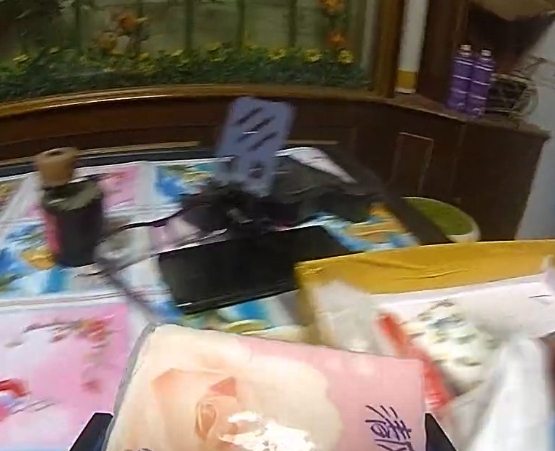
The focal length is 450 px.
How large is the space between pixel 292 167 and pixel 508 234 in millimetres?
1380

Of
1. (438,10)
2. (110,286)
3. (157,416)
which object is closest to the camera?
(157,416)

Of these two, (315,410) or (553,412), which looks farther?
(553,412)

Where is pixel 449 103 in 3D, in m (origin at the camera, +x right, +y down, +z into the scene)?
(0.559, -0.416, 1.363)

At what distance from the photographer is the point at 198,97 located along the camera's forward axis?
120.4 centimetres

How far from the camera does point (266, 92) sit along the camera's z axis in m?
1.249

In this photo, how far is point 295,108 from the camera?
130.0 centimetres

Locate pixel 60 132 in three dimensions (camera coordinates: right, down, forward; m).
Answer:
(-0.592, -0.278, 1.123)

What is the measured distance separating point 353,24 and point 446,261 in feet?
3.995

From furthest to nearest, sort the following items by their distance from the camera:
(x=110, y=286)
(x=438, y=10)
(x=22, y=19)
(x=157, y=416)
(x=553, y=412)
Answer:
(x=438, y=10) → (x=22, y=19) → (x=110, y=286) → (x=553, y=412) → (x=157, y=416)

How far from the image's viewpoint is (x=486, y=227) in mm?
1500

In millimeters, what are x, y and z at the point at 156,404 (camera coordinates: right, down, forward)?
(-28, 41, 95)

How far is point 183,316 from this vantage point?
30.1 cm

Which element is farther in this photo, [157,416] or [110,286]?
[110,286]

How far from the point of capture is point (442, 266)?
31.8 centimetres

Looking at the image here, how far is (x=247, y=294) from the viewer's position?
321 mm

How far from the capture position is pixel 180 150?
0.612m

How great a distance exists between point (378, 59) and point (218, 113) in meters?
0.540

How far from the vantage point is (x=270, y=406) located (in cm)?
9.6

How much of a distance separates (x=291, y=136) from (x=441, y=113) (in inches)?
18.85

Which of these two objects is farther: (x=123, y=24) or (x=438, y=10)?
(x=438, y=10)

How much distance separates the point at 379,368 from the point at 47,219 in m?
0.312

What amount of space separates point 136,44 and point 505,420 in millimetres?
1296
